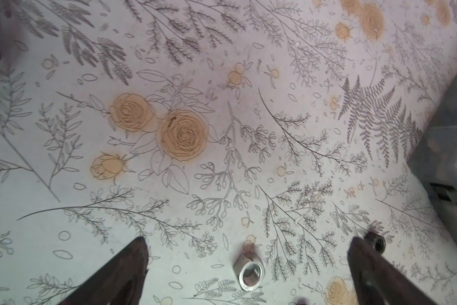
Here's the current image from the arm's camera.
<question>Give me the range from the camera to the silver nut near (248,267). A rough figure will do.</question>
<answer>Its depth is about 17 centimeters.</answer>
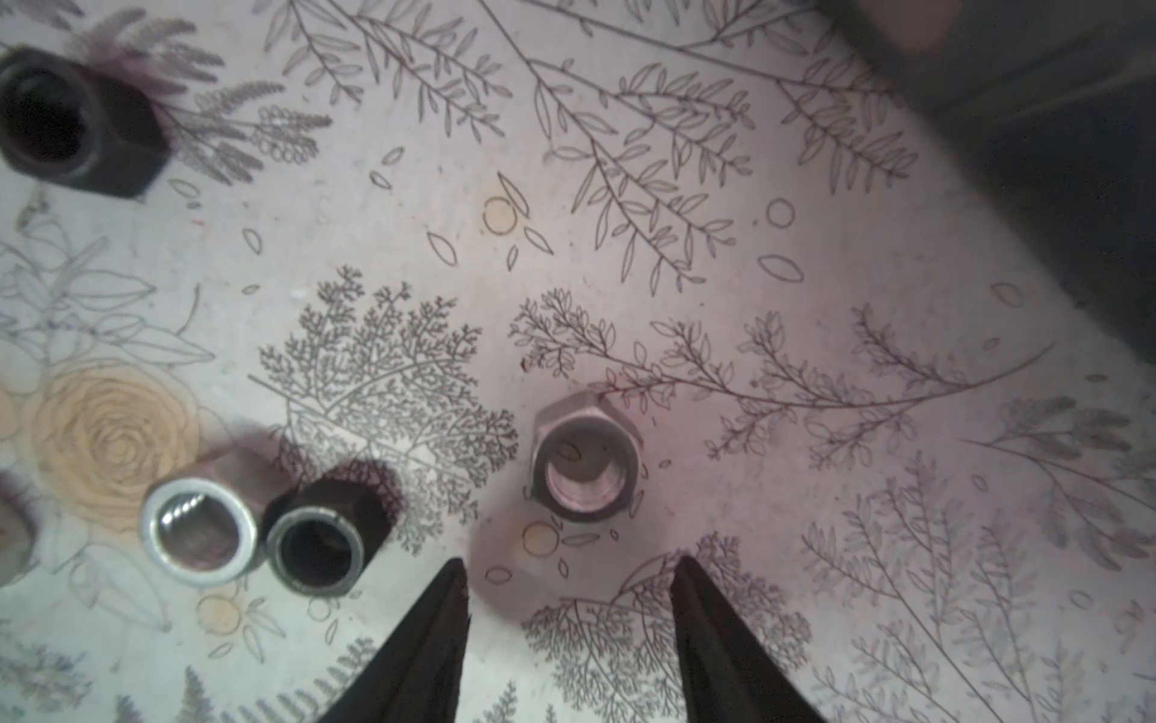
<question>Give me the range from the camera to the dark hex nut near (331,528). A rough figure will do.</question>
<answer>Its depth is about 9 centimeters.</answer>
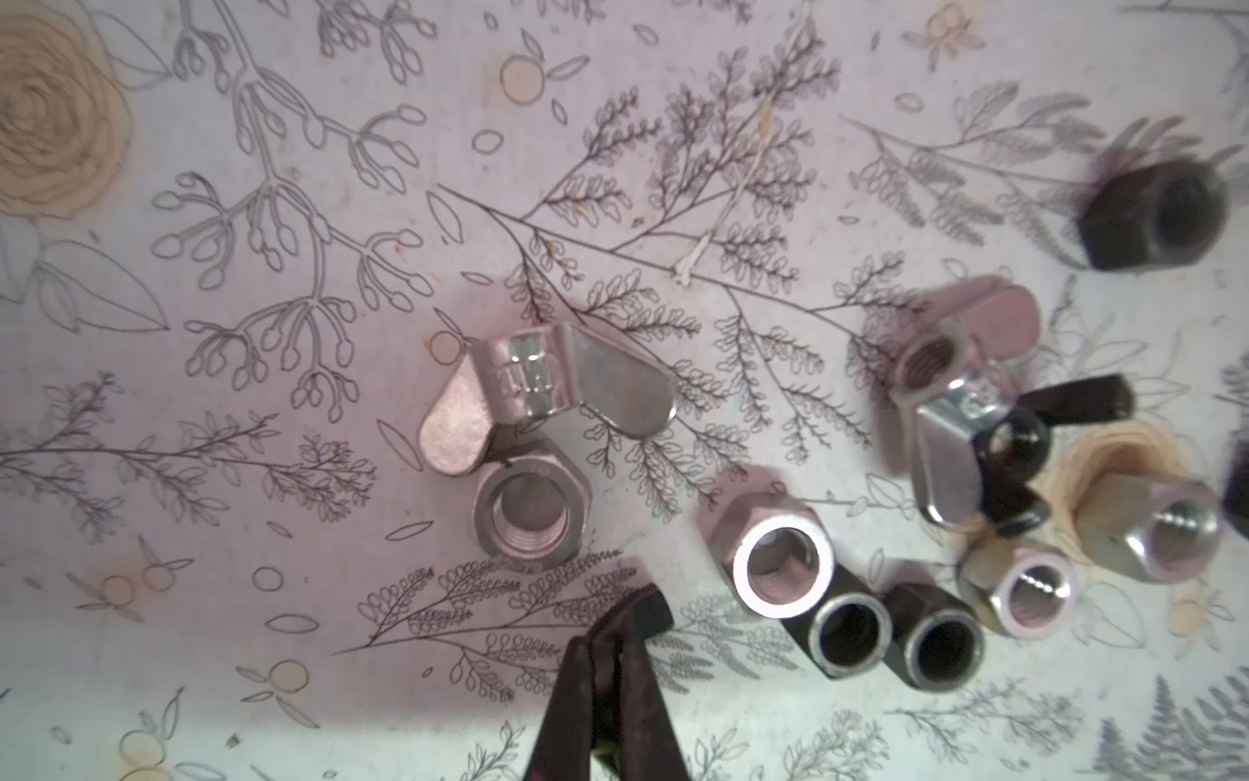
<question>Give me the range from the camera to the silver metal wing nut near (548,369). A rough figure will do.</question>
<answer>Its depth is about 8 centimeters.</answer>
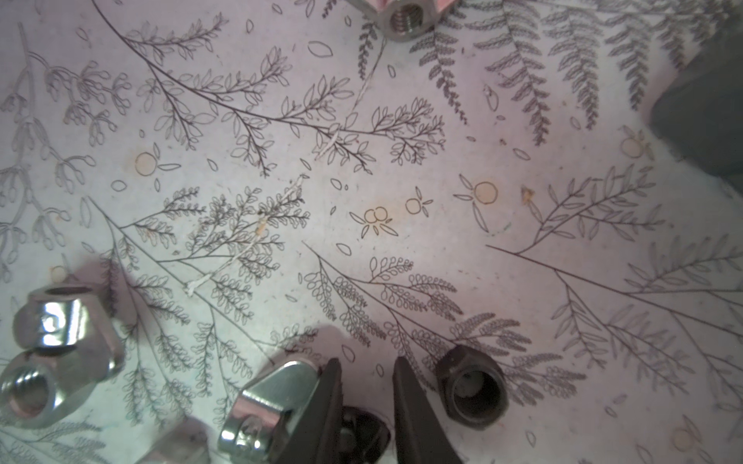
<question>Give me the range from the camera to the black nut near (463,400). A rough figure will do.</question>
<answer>Its depth is about 9 centimeters.</answer>
